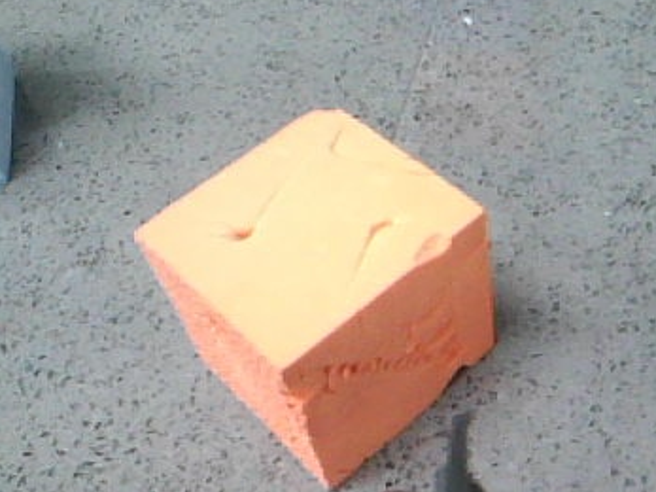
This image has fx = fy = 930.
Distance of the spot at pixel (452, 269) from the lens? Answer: 0.22 m
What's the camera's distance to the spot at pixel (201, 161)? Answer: 0.33 m
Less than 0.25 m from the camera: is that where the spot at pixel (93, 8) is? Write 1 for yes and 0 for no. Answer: 0
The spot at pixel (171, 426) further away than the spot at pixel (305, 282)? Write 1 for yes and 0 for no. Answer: 1
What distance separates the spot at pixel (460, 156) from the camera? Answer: 0.31 m
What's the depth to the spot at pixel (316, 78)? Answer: 0.35 m
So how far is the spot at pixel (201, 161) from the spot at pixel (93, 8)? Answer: 0.11 m
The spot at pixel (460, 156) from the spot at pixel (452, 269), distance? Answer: 0.10 m
